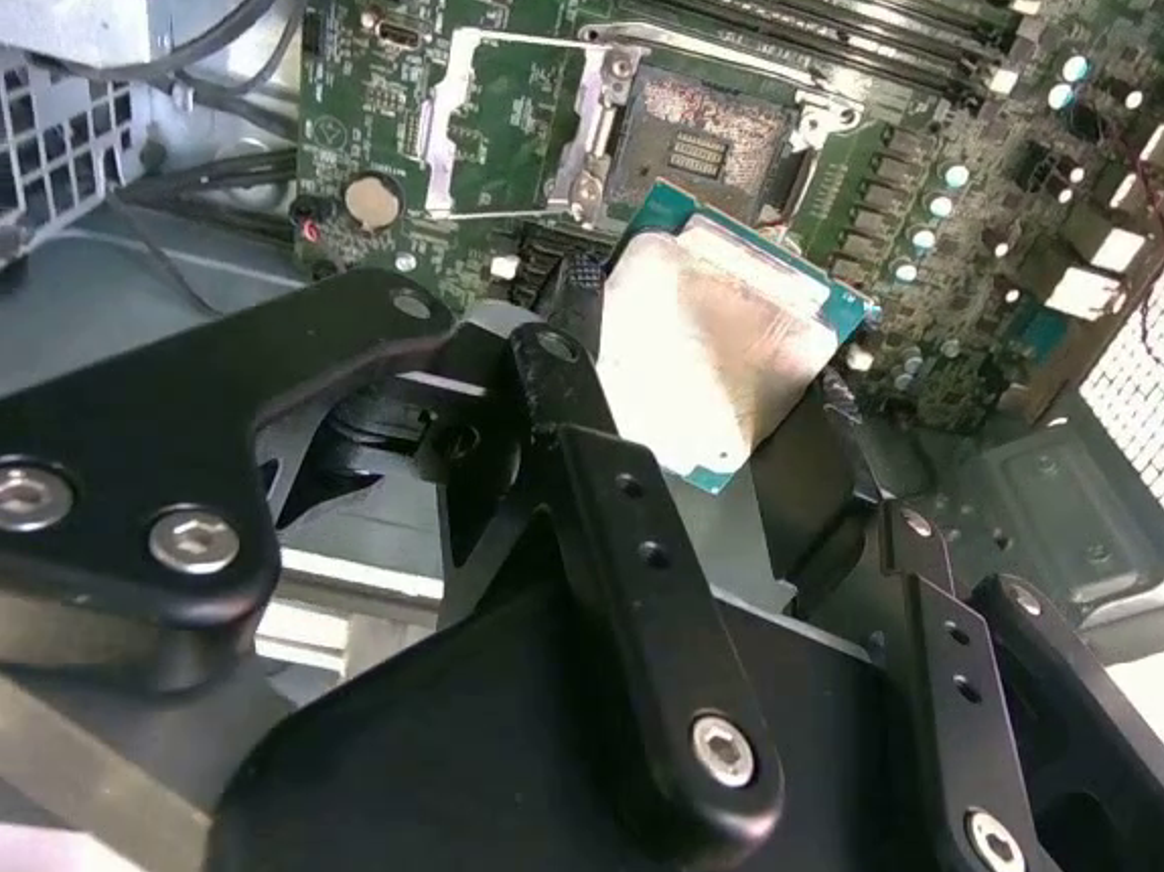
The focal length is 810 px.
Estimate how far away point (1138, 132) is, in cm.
27.6
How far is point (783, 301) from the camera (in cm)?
13.8
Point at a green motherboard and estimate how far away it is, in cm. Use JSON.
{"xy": [903, 94], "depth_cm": 28.0}
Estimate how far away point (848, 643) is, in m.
0.093
